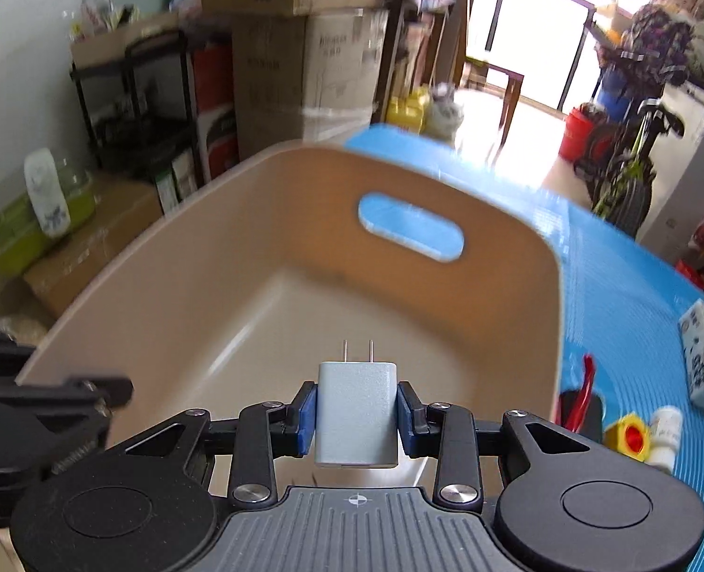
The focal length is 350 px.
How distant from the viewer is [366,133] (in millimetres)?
514

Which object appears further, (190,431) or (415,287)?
(415,287)

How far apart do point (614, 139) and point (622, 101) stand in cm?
17.4

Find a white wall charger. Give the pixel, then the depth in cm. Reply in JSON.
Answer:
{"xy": [357, 416], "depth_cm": 11.6}

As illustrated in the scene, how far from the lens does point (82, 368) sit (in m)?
0.133

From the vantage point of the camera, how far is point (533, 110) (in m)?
2.294

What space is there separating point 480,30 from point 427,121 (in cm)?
156.9

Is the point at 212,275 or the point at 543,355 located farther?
the point at 212,275

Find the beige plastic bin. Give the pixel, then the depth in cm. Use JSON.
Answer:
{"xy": [500, 282], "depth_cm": 22.6}

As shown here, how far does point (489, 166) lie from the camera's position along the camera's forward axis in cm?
49.0

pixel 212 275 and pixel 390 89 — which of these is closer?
pixel 212 275

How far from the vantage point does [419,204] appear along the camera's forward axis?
0.233 m

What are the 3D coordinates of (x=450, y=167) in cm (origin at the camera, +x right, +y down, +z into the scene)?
(13.9, -17.0, 46.9)

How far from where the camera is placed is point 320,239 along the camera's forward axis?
28.3 cm

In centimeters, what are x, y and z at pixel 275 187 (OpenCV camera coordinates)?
(-5.3, -6.9, 23.6)

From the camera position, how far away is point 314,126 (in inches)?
33.41

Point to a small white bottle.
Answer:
[666, 435]

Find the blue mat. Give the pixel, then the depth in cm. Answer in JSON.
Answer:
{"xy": [632, 319], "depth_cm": 31.6}

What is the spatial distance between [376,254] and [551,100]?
9.965 ft

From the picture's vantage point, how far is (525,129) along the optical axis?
1937mm

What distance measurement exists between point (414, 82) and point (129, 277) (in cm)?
164.7
